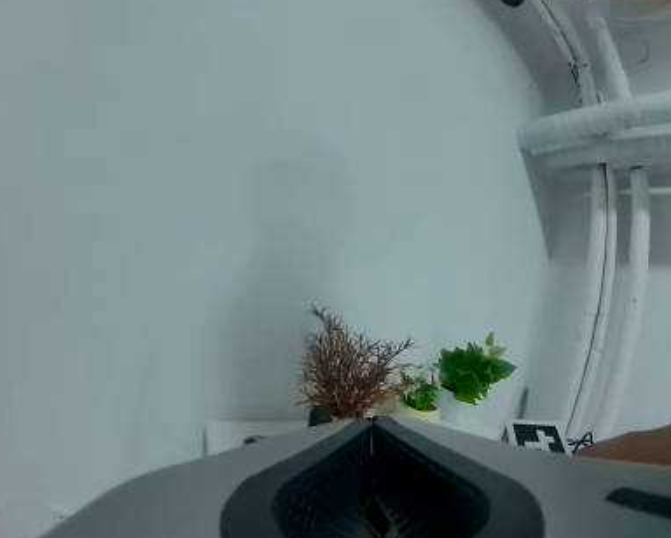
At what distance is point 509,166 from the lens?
98.3 cm

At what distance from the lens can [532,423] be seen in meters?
0.21

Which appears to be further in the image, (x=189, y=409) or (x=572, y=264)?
(x=572, y=264)

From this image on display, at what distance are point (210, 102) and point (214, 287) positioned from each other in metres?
0.38

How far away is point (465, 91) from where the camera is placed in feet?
2.77

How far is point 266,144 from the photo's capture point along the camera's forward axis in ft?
1.78

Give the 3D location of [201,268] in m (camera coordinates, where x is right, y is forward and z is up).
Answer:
(-0.257, 0.492, 0.005)

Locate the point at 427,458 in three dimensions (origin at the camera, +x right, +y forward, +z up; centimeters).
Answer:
(2.7, 6.7, -5.9)

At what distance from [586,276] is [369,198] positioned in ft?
3.51

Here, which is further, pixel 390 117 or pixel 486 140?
pixel 486 140

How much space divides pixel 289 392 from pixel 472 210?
821mm

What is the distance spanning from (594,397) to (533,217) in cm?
90.0

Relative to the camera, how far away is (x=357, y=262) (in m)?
0.64

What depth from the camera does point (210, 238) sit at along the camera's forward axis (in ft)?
1.64

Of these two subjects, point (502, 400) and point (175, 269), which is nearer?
point (175, 269)

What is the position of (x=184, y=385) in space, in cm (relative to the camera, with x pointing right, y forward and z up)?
(-30.7, 46.9, -22.4)

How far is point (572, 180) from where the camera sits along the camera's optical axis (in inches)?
45.70

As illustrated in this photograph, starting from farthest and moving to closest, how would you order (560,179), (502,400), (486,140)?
(560,179)
(502,400)
(486,140)

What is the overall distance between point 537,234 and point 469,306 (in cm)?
69.5

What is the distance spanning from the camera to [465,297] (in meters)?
0.84

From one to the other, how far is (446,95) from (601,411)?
137.8 centimetres

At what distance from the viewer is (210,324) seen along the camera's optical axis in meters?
0.50

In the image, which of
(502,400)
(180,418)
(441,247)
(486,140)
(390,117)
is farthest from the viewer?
(502,400)
